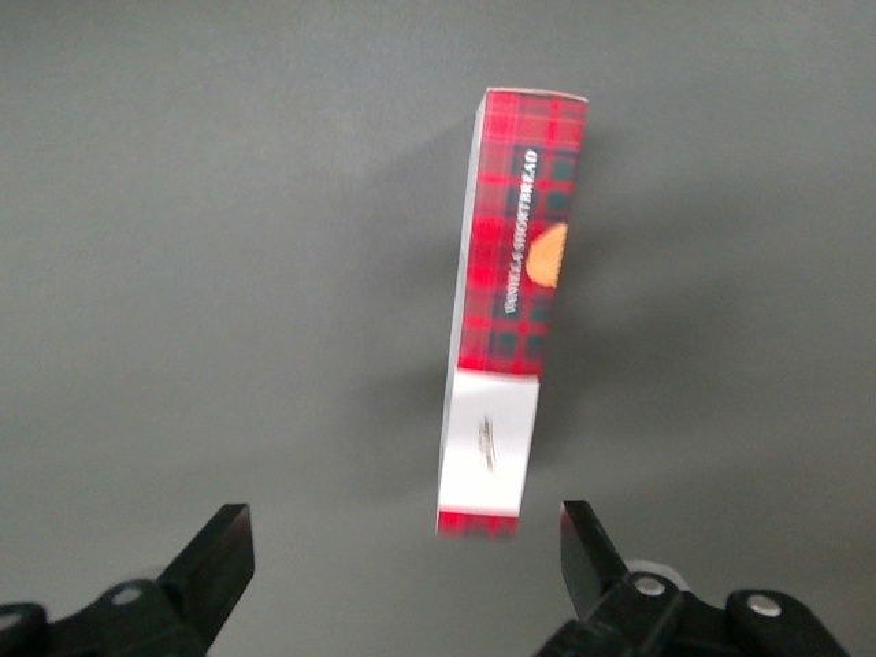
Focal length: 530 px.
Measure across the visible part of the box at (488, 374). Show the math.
Physical size ≈ 21.3 cm
Opposite edges: (462, 532), (535, 91)
Apparent size = √((535 − 462)² + (532 − 91)²) = 447 px
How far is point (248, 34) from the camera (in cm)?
28.9
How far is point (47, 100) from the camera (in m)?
0.301
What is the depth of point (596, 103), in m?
0.297
